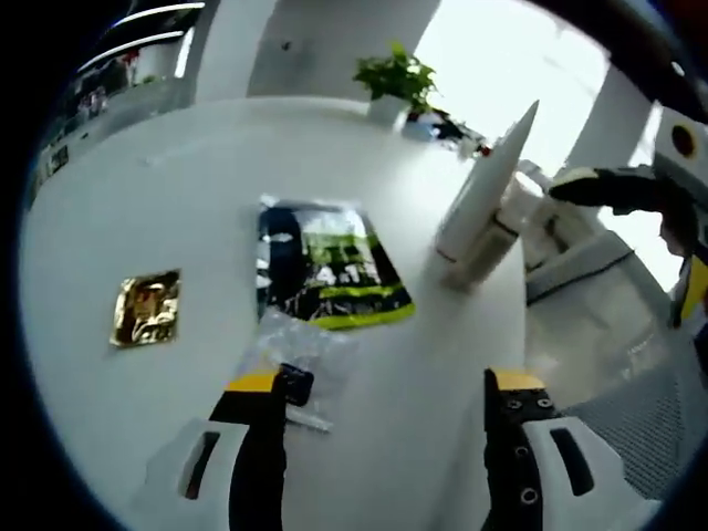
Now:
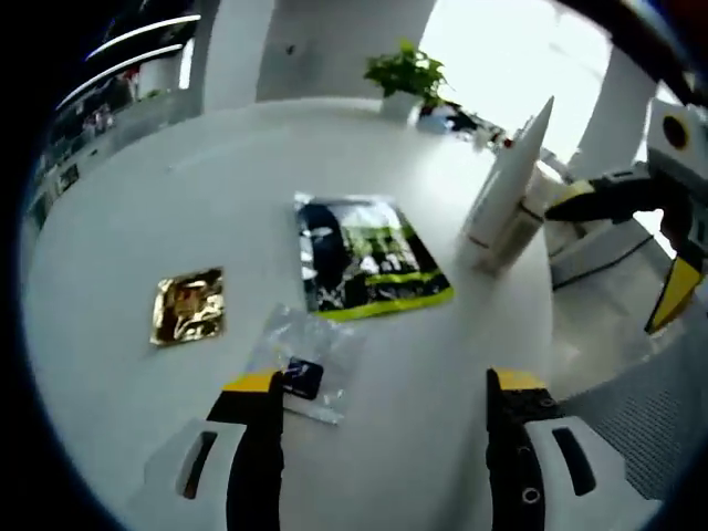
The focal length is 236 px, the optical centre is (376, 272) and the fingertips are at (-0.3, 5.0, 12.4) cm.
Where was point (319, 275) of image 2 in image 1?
[274, 284]
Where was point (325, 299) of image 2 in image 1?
[277, 310]
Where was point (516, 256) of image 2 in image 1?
[487, 271]
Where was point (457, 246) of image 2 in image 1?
[426, 257]
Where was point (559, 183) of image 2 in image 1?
[539, 196]
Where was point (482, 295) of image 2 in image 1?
[450, 311]
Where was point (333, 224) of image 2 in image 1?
[294, 230]
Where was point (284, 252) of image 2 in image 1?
[242, 258]
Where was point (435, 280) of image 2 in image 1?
[396, 295]
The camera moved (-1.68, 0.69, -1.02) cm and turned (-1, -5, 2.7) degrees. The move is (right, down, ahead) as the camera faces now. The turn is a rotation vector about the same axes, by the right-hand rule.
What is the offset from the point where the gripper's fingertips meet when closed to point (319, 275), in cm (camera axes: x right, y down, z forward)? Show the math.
In image 1: (274, 284)
Lens distortion: too large to triangulate
Estimated depth ~ 17.6 cm
Right of the camera = (x - centre x) * depth / focal length = (319 - 376) * 17.6 / 236 = -4.3 cm
Down from the camera = (y - centre y) * depth / focal length = (275 - 272) * 17.6 / 236 = 0.2 cm
From the fingertips = (right, down, depth) - fingertips = (-4.3, 0.2, 17.6) - (-0.3, 5.0, 12.4) = (-4.0, -4.8, 5.2) cm
Between the fingers? no
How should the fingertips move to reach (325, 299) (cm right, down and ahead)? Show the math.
In image 1: (277, 310)
Lens distortion: too large to triangulate
Estimated depth ~ 16.3 cm
Right of the camera = (x - centre x) * depth / focal length = (325 - 376) * 16.3 / 236 = -3.5 cm
Down from the camera = (y - centre y) * depth / focal length = (299 - 272) * 16.3 / 236 = 1.9 cm
From the fingertips = (right, down, depth) - fingertips = (-3.5, 1.9, 16.3) - (-0.3, 5.0, 12.4) = (-3.2, -3.1, 3.9) cm
Between the fingers? no
